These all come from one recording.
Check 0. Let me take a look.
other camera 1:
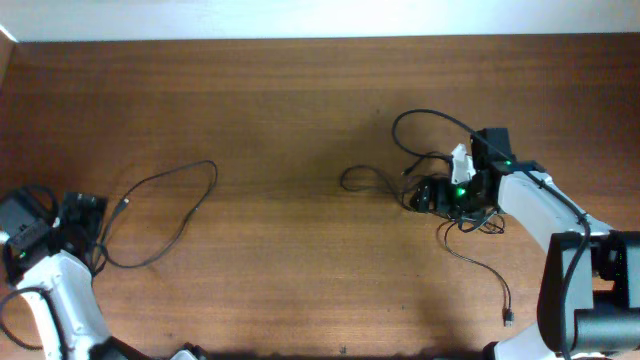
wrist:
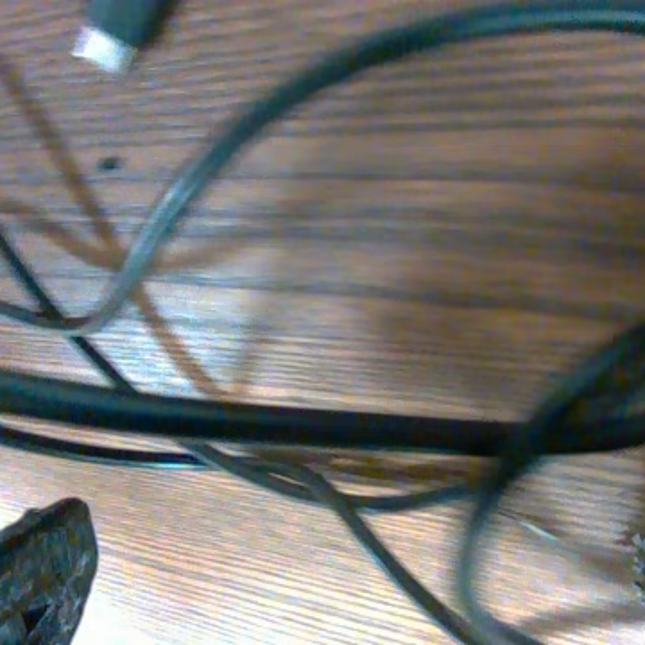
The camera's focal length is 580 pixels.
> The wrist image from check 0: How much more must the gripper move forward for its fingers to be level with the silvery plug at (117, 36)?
In the gripper's forward direction, the gap from the tips to the silvery plug at (117, 36) measures 4 cm.
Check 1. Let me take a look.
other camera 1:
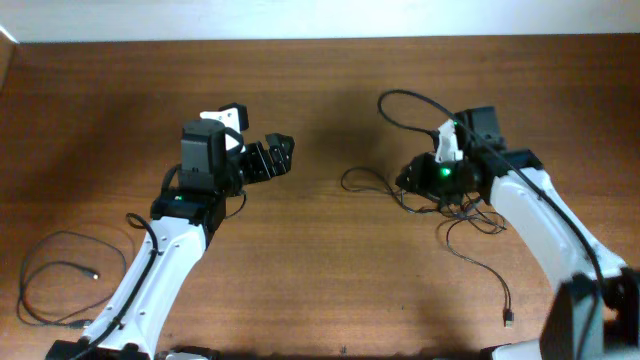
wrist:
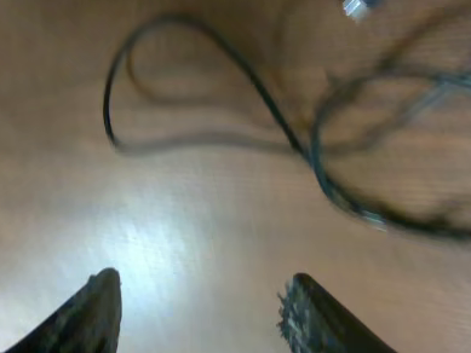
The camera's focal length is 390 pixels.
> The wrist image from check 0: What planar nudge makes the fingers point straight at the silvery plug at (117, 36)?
Lining up the fingers on the silvery plug at (117, 36) means moving them 5 cm left and 7 cm up.
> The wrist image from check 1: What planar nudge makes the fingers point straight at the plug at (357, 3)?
Getting the TCP in line with the plug at (357, 3) takes 6 cm right and 6 cm up.
